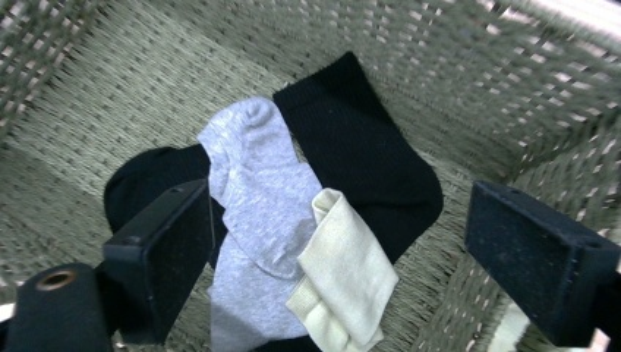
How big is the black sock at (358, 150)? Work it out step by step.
Real span ≈ 15.0 cm
Endpoints: (309, 78), (418, 237)
Span in the image = sqrt((418 - 309)^2 + (237 - 78)^2) = 193 px
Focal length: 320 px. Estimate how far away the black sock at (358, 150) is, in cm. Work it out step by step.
Depth = focal length * real span / span in the image = 320 * 15.0 / 193 = 24.9 cm
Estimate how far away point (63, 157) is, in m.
0.267
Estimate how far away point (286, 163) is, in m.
0.248
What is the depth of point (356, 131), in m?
0.248
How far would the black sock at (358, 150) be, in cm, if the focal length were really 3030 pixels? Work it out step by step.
Depth = focal length * real span / span in the image = 3030 * 15.0 / 193 = 235.5 cm
